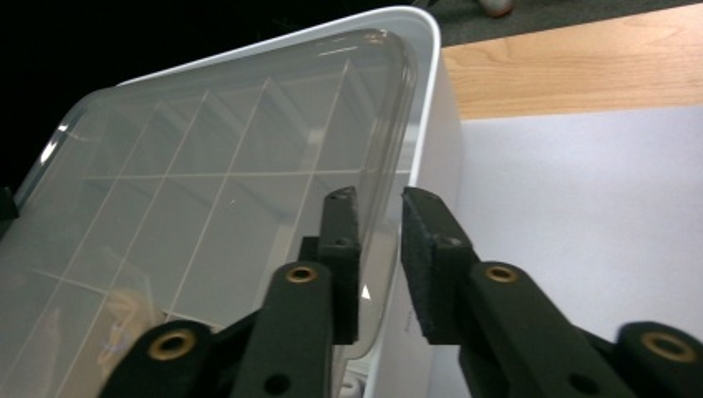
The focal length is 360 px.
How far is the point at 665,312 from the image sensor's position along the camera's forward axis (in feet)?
0.45

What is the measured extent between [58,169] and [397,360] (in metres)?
0.33

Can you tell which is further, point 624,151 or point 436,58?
point 624,151

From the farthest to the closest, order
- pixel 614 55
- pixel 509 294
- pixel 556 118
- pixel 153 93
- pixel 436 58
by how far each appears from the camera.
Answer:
pixel 153 93 > pixel 614 55 > pixel 556 118 > pixel 436 58 > pixel 509 294

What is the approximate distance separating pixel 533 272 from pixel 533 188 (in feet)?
0.14

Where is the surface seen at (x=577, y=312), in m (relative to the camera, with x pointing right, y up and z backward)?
(0.095, -0.048, -0.150)

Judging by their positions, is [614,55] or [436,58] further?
[614,55]

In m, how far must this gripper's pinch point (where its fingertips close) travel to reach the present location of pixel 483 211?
0.10

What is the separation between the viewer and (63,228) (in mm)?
264

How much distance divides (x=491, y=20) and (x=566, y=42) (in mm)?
1057

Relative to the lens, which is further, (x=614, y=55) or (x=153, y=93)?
(x=153, y=93)

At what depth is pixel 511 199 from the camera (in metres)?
0.18

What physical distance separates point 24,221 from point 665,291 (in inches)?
16.18

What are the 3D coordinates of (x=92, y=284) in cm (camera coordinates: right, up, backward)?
(-16.4, -5.4, -22.6)

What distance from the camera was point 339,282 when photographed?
0.07m

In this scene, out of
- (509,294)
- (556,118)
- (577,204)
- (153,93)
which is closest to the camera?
(509,294)

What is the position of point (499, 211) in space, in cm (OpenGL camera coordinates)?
(7.6, -0.7, -18.4)

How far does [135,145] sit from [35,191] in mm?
108

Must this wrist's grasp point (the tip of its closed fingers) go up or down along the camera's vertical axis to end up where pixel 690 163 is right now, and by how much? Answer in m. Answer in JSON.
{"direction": "up", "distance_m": 0.022}

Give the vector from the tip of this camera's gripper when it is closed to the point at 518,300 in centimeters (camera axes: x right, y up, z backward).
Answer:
(2.0, -1.1, 5.0)

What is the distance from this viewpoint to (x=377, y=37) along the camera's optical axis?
18.0cm

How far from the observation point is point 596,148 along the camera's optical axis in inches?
6.99

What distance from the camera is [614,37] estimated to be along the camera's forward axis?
224 millimetres

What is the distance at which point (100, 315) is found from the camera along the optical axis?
0.21 meters

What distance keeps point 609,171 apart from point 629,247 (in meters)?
0.04

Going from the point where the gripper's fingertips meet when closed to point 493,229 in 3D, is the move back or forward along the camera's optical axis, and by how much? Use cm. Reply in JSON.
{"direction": "forward", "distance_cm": 6.9}

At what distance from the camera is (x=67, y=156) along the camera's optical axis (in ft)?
1.00
